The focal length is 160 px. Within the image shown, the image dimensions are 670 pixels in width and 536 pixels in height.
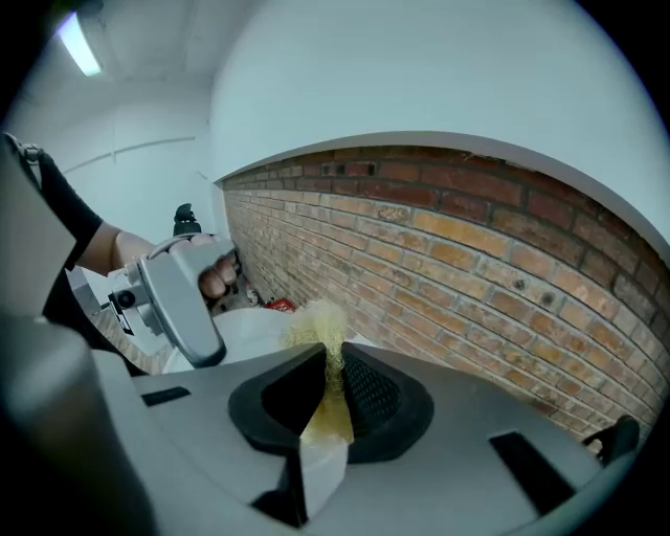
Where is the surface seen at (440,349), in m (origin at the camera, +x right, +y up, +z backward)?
(0.338, -0.258, -0.412)

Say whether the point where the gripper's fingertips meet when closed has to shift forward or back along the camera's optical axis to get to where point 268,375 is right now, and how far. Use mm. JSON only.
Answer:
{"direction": "back", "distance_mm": 46}

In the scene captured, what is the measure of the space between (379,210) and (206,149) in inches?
110.50

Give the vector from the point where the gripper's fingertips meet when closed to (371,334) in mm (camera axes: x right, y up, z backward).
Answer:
(165, -226, -514)

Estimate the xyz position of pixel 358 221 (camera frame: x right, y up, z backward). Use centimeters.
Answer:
(8.4, 15.3, -51.0)

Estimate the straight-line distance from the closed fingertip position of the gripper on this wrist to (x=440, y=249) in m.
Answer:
0.383

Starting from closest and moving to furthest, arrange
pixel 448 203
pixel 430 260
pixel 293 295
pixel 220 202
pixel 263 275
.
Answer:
pixel 448 203
pixel 430 260
pixel 293 295
pixel 263 275
pixel 220 202

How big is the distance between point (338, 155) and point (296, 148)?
14.8 centimetres

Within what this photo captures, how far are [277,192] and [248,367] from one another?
3.087 ft

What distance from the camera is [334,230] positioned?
603 millimetres

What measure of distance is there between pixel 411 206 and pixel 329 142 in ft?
0.887

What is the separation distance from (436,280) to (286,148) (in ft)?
1.990

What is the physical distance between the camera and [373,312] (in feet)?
1.901

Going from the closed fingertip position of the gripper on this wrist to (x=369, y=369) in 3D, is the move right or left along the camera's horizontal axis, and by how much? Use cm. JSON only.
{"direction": "right", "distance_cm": 2.6}

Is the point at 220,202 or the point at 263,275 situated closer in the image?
the point at 263,275

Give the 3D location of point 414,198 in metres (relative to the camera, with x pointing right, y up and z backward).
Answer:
(0.207, 0.178, -0.361)

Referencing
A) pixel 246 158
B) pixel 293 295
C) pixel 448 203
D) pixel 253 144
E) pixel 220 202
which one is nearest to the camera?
pixel 448 203

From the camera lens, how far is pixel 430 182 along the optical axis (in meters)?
0.319

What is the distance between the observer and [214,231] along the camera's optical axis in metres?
2.239

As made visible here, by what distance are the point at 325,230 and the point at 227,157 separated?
1135mm

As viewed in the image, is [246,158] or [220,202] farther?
[220,202]

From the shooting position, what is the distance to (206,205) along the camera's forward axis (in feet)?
6.575

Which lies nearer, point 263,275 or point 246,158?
point 246,158

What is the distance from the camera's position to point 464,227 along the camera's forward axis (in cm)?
29.6

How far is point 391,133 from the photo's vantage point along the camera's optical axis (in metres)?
0.230

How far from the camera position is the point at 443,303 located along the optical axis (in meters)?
0.379

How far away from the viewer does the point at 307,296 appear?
3.028 ft
